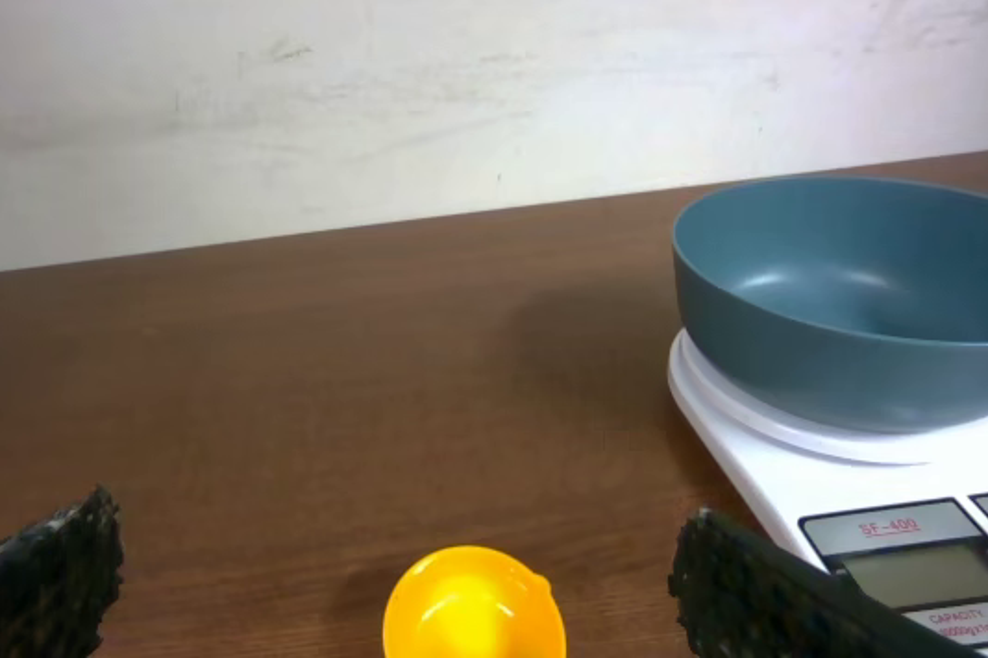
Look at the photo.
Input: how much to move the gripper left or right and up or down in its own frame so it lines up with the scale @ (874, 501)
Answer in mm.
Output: Move 198 mm to the right and 105 mm down.
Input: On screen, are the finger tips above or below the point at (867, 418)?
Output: In the frame, the finger tips are below the point at (867, 418).
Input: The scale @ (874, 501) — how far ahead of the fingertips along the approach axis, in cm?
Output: The scale @ (874, 501): 12.3 cm.
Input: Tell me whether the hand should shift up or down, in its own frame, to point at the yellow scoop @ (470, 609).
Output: It's down in the gripper's frame.
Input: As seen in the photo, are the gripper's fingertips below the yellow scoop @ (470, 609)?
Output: No.
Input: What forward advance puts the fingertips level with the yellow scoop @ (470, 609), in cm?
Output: Looks like 9.1 cm.
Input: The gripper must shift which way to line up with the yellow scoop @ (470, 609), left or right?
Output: Confirmed: right.
